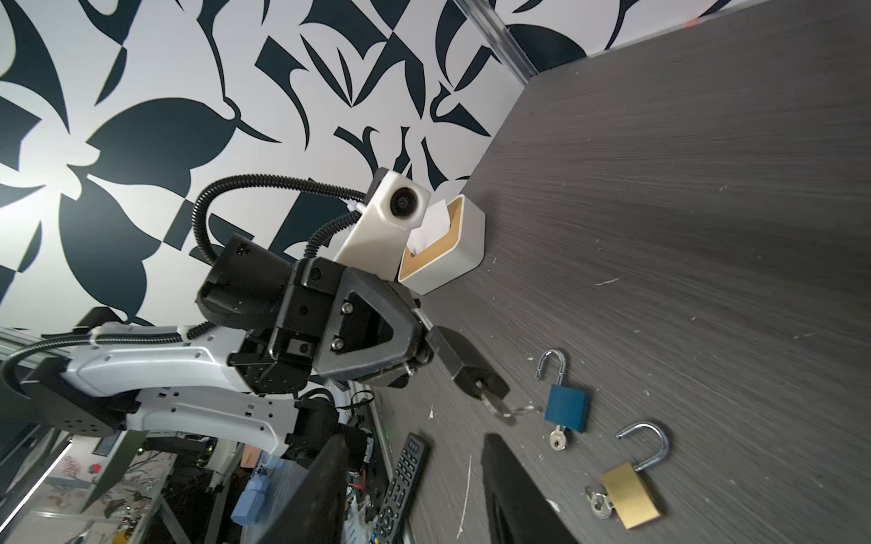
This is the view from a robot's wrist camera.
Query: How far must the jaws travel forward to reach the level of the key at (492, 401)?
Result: Approx. 2.3 centimetres
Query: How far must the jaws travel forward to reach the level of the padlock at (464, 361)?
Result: Approx. 3.0 centimetres
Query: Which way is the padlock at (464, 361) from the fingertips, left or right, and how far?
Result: Right 2.0 centimetres
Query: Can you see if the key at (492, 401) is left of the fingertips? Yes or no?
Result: No
